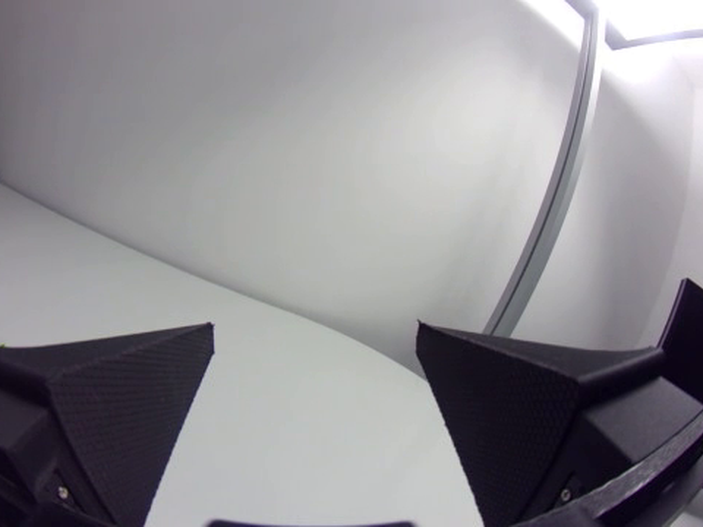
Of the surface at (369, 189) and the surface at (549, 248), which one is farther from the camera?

the surface at (369, 189)

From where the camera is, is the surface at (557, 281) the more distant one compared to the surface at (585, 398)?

yep

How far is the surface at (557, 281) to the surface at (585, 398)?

46.5 inches

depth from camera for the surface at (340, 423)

19.9 inches

